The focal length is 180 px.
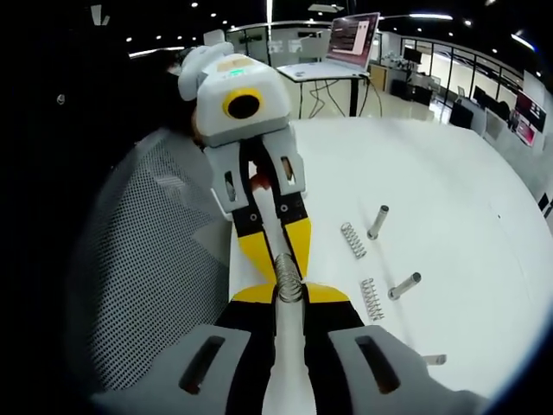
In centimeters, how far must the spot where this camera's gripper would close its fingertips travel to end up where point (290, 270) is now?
1.6

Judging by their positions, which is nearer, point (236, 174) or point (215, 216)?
point (236, 174)

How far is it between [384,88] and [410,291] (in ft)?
16.886

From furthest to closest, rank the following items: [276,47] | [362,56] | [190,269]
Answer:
[276,47] > [362,56] > [190,269]

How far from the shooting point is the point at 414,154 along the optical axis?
1.223 ft

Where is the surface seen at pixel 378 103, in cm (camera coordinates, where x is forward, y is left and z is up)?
(290.6, -188.9, 203.6)

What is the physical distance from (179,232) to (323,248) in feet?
0.618

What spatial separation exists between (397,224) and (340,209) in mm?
98

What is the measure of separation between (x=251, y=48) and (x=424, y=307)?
578.7 centimetres

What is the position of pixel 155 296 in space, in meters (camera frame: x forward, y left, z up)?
(0.135, 0.129, -0.092)

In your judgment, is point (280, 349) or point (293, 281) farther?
point (280, 349)

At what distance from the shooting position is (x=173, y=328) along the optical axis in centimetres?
13.1

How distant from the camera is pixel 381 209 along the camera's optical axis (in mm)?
195

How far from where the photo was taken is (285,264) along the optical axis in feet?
0.471

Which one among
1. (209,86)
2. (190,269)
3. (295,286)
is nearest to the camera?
(209,86)

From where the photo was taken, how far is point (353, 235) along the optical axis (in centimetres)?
24.1

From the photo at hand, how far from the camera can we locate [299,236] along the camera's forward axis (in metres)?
0.144

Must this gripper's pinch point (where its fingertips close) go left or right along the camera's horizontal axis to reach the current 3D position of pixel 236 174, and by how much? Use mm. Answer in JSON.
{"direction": "left", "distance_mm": 43}

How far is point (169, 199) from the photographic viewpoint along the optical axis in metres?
0.200

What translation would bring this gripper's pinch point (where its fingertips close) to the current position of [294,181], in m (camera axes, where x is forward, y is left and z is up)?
(0.027, -0.005, 0.081)

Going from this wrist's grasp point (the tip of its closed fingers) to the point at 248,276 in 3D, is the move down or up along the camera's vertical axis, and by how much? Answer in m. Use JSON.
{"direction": "down", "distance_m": 0.029}

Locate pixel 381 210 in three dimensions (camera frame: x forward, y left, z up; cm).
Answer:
(19.5, -11.6, -0.7)

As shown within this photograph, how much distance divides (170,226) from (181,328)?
12.1cm

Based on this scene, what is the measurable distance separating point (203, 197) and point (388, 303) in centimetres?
29.2

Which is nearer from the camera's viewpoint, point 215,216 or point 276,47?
point 215,216

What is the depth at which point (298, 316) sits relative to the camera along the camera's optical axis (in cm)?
17.7

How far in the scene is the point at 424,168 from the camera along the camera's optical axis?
333 mm
